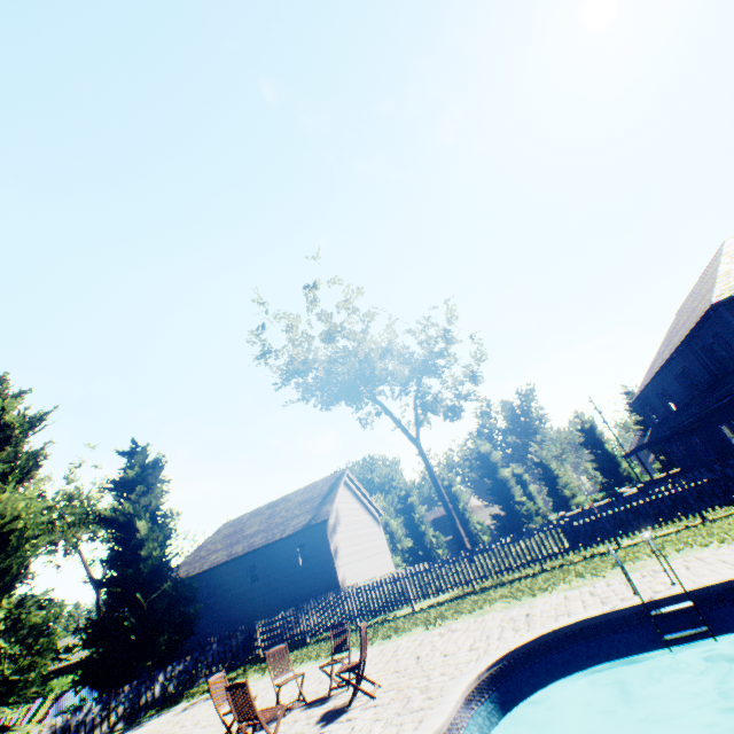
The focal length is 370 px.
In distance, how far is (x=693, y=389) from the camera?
71.9 feet

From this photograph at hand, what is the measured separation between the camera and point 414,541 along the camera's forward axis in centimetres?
4388

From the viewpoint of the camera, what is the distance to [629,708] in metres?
6.19

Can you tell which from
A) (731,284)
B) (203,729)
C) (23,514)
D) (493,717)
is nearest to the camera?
(493,717)

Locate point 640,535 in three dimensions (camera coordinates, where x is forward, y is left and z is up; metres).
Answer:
(13.23, -9.86, -6.06)

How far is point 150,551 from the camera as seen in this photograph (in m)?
18.2

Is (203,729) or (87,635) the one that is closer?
(203,729)

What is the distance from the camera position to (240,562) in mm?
30797

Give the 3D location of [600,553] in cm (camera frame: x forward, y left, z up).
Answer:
(1230, -783, -625)

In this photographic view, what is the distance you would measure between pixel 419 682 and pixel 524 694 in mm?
1785

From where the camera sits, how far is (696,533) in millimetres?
10117

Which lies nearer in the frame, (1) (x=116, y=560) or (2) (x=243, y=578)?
(1) (x=116, y=560)

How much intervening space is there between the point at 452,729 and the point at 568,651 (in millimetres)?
2972

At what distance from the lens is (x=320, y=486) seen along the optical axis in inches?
1337

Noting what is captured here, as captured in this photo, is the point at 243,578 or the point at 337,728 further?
the point at 243,578

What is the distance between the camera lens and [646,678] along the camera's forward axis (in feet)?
20.4

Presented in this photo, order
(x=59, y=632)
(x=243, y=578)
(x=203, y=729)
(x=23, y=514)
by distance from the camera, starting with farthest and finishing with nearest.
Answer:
(x=243, y=578) → (x=23, y=514) → (x=59, y=632) → (x=203, y=729)

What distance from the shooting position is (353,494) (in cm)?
3472

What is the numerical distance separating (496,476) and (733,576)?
37.7m

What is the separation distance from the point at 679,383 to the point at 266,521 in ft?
109

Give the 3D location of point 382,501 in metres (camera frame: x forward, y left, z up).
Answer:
(70.06, -2.96, -25.73)

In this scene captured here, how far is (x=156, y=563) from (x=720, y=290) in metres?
29.2

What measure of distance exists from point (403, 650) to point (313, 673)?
2889 mm
